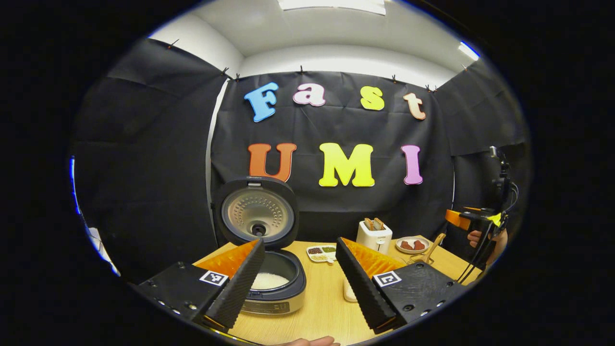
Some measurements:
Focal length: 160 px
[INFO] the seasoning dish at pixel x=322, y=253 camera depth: 59.0 cm
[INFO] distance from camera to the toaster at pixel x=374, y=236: 48.6 cm
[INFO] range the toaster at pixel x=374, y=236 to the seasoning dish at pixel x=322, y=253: 24.8 cm
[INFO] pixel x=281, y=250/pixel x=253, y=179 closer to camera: pixel x=253, y=179
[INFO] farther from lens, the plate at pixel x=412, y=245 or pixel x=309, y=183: pixel x=309, y=183
